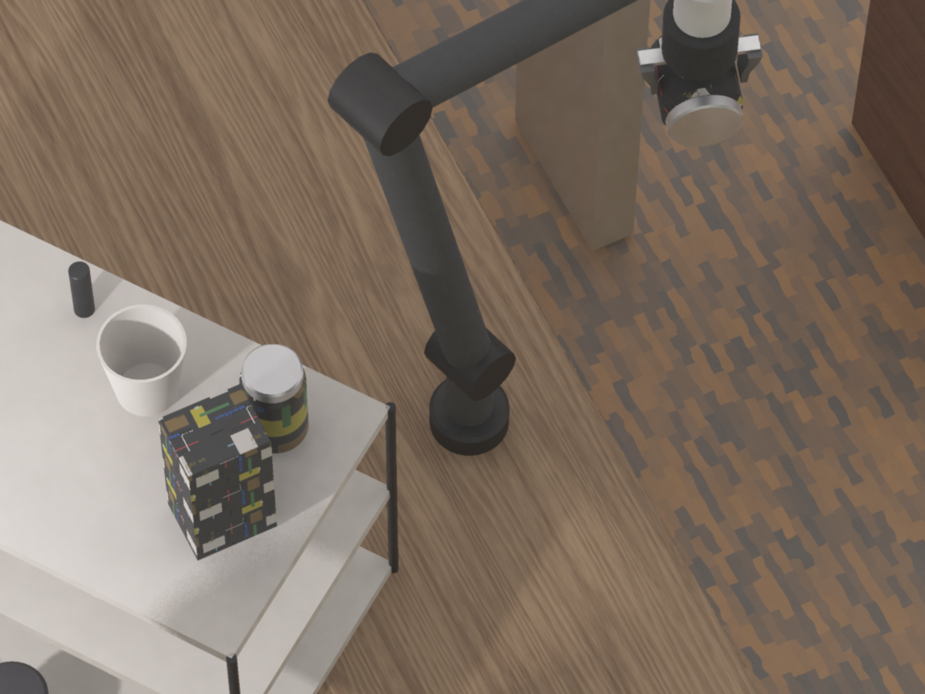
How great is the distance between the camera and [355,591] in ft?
14.21

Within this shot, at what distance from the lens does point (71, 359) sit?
13.427 feet

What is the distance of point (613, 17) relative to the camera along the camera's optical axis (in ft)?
16.75

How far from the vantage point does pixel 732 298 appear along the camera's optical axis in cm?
552.8

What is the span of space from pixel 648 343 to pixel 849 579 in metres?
0.41

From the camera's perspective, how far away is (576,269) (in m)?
5.55

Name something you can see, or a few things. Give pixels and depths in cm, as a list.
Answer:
- cup [142, 357]: 407.9 cm
- jar [277, 394]: 394.8 cm

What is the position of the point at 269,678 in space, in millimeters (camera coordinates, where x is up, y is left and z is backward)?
(-315, 184, -4105)

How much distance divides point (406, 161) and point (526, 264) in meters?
1.71

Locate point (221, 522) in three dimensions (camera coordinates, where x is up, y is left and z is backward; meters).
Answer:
(-0.161, 0.221, -3.945)

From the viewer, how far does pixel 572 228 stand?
557.9 centimetres

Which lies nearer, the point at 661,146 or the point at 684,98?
the point at 684,98

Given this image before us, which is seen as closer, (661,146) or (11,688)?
(11,688)

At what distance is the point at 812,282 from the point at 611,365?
0.29m

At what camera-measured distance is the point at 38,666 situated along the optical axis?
4289 millimetres

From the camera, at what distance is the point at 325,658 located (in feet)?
14.09

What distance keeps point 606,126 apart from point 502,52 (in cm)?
146.7

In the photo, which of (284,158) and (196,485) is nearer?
(196,485)
